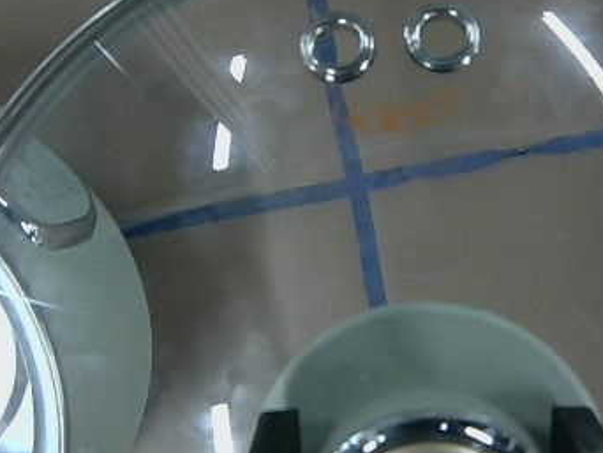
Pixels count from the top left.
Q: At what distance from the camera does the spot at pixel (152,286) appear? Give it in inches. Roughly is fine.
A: approx. 18 inches
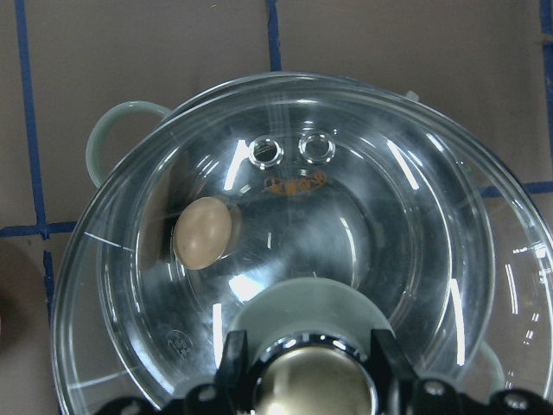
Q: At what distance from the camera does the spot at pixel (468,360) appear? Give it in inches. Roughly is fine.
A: approx. 9 inches
